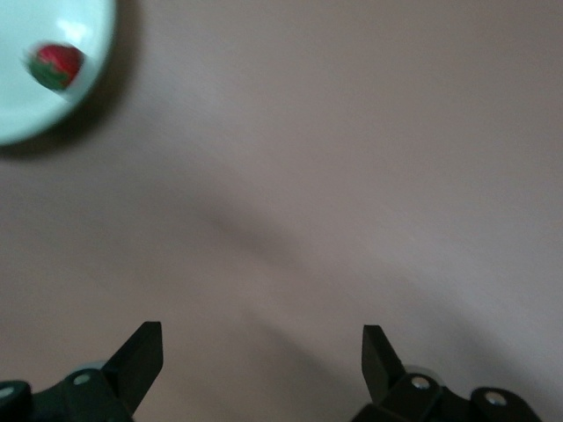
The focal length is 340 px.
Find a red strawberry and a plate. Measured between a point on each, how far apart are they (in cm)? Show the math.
Red strawberry: pixel (55, 63), depth ≈ 22.9 cm
Plate: pixel (83, 24), depth ≈ 24.8 cm
Difference in the image plane ≈ 3.8 cm
Depth difference = 24.8 - 22.9 = 1.9 cm
Distance = √(difference in the image plane² + depth difference²) = √(3.8² + 1.9²) = 4.2 cm
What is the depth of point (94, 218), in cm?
26.2
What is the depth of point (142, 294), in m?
0.263
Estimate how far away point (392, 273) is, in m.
0.255
